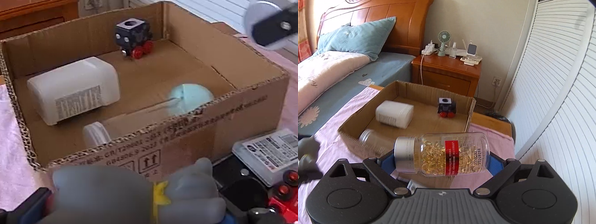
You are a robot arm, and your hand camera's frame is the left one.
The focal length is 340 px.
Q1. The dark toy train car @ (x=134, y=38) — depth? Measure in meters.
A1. About 0.433m.

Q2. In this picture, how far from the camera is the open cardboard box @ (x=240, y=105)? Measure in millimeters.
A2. Close to 281mm.

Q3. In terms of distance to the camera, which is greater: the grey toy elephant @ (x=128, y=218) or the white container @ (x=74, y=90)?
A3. The white container is deeper.

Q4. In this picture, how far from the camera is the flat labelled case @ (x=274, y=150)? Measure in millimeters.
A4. 299mm.

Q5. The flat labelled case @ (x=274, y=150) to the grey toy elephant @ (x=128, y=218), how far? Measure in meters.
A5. I'd say 0.233m.

